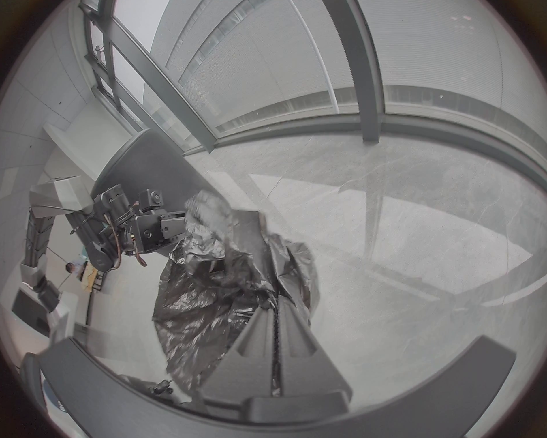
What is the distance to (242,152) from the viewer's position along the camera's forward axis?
0.993m

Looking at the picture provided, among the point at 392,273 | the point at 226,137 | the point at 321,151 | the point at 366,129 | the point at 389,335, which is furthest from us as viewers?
the point at 226,137

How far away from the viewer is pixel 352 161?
47.4cm

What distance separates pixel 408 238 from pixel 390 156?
299mm

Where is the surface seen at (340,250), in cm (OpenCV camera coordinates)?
(16.6, 7.6, 34.5)

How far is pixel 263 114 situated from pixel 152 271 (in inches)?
48.02

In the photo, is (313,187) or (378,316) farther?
(313,187)

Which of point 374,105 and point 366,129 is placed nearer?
point 374,105

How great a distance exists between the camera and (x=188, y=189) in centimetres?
40.1

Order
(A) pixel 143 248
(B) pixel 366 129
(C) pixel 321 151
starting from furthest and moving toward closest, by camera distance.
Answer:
(C) pixel 321 151 → (B) pixel 366 129 → (A) pixel 143 248

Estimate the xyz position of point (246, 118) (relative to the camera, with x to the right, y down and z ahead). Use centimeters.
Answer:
(-20.0, -73.0, 95.4)

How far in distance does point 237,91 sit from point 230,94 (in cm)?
7.9

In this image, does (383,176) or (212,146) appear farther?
(212,146)

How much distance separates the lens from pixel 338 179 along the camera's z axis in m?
0.462

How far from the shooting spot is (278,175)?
0.632 metres

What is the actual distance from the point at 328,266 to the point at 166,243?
338 mm

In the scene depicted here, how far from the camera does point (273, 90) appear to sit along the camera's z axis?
65.0cm

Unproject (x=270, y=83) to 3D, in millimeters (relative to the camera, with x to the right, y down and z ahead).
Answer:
(-18, -713, 616)

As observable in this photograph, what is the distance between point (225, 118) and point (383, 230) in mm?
1311

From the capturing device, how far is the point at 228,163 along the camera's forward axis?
99.3 centimetres

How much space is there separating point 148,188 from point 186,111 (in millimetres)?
1329

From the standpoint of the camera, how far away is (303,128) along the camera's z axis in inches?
28.05

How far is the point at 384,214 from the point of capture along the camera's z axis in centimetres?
32.9
